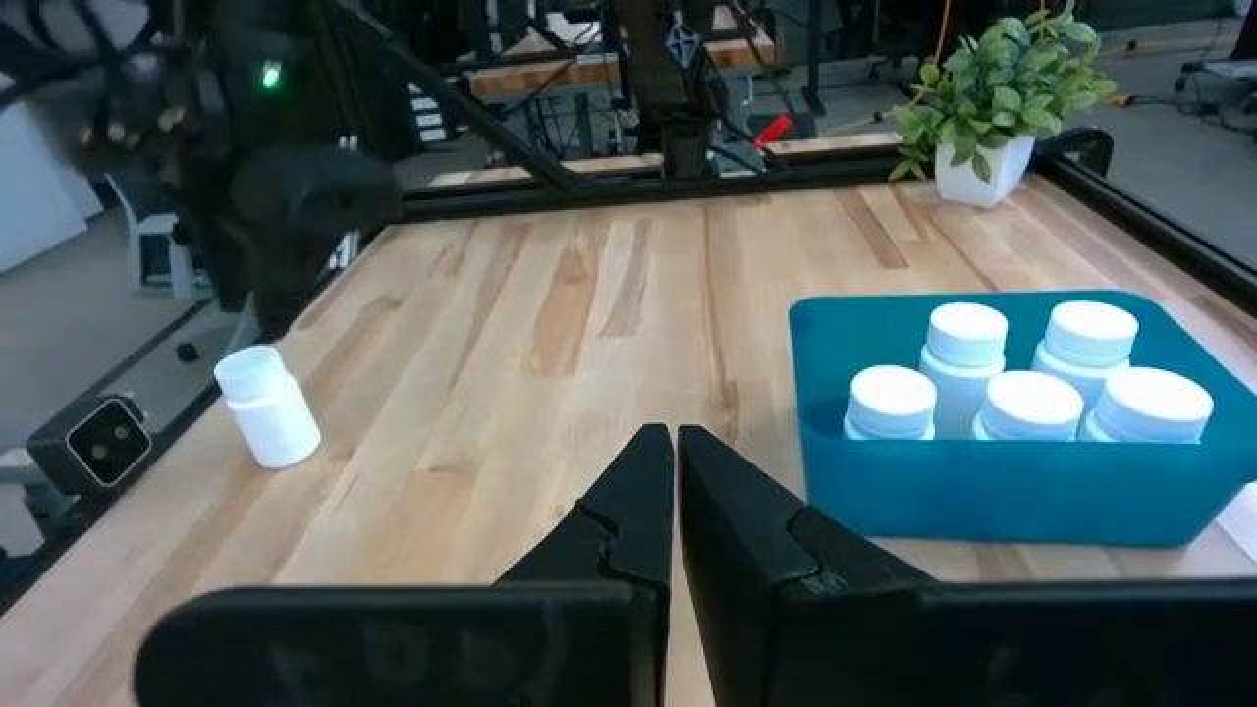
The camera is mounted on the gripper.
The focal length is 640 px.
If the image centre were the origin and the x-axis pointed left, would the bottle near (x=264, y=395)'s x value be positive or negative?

positive

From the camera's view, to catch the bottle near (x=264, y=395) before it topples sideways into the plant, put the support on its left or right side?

right

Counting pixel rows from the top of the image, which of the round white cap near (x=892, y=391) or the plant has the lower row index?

the plant

